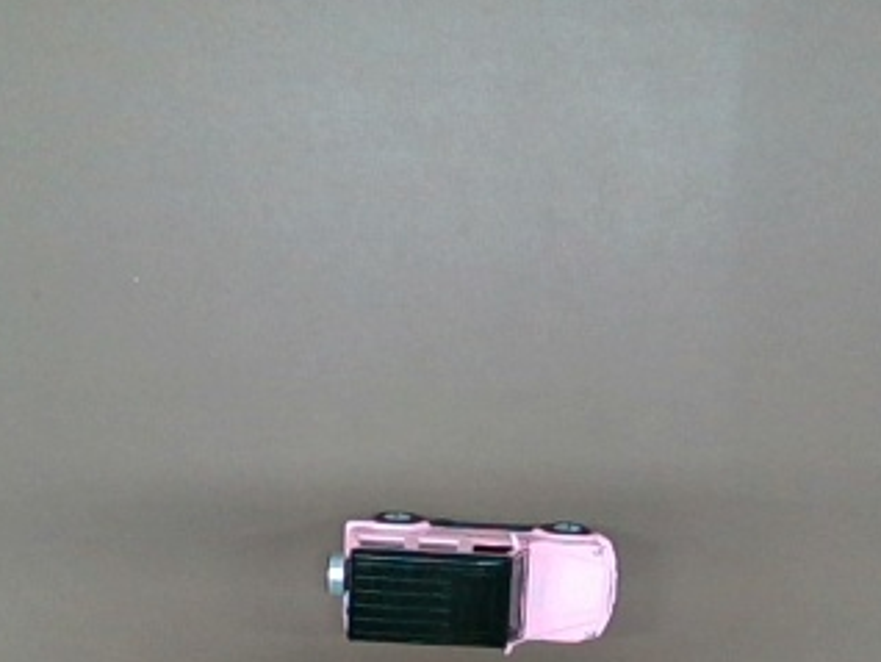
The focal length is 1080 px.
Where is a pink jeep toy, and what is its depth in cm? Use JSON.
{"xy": [416, 580], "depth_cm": 45.9}
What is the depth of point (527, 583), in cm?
47.3
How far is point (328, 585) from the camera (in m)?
0.497
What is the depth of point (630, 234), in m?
0.485
